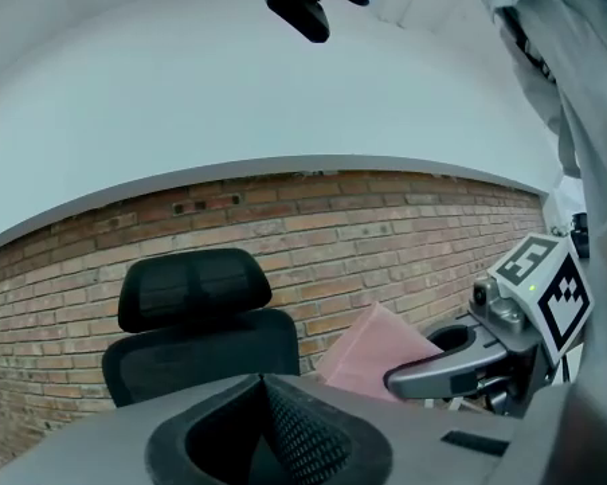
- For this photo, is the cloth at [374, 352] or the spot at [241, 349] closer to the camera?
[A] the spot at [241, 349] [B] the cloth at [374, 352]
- B
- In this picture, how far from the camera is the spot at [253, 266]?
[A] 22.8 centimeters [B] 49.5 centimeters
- B
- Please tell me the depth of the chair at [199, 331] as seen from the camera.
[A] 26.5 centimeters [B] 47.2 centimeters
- B
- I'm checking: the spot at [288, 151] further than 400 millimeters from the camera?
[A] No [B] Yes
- B
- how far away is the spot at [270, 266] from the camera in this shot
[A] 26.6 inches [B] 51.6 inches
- A
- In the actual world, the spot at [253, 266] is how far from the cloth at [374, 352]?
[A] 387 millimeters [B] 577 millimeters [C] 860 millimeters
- A
